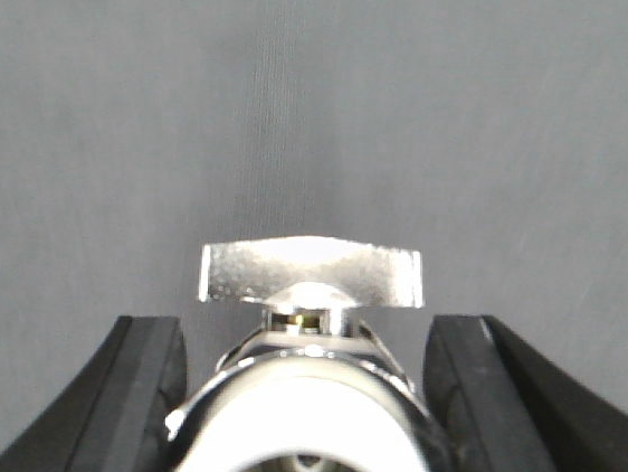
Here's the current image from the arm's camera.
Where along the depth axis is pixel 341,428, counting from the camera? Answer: 84mm, roughly.
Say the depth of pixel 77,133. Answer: Pixel 77,133 sits about 390mm away.
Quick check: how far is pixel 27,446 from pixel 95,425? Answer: My estimate is 9mm.
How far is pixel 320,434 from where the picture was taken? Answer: Approximately 84mm.
